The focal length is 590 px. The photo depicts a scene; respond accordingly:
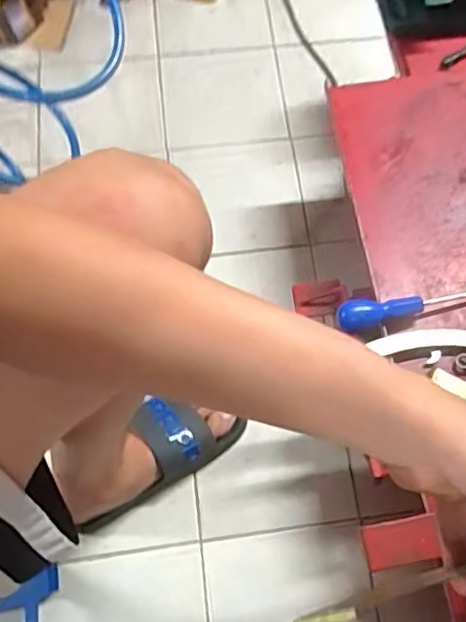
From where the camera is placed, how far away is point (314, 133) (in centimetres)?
96.2

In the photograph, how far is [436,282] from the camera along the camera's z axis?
65.0 centimetres

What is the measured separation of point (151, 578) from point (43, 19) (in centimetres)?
93.0

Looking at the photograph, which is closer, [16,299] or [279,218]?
[16,299]

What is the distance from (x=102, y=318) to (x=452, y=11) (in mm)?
720

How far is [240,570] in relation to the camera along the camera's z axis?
711 mm

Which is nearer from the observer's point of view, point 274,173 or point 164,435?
point 164,435

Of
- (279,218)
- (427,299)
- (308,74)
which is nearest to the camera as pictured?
(427,299)

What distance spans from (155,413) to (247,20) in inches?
27.99

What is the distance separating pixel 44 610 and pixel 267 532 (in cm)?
27.6

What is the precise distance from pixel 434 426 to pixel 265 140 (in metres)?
0.782

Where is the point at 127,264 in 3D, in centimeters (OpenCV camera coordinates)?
(-4.7, -2.0, 27.5)

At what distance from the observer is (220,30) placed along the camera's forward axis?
1058mm

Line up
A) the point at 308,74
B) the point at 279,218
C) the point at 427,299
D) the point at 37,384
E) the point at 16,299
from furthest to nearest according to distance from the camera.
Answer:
1. the point at 308,74
2. the point at 279,218
3. the point at 427,299
4. the point at 37,384
5. the point at 16,299

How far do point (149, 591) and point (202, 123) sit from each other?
70.6cm

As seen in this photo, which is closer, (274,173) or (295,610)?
(295,610)

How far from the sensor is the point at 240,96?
1006 millimetres

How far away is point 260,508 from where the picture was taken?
740 mm

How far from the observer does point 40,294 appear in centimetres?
26.7

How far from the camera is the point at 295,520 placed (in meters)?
0.730

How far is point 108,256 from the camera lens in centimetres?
27.3

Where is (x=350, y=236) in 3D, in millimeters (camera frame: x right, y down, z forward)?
(176, -109, 877)

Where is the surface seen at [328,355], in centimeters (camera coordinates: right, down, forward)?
(4.4, 2.1, 27.0)
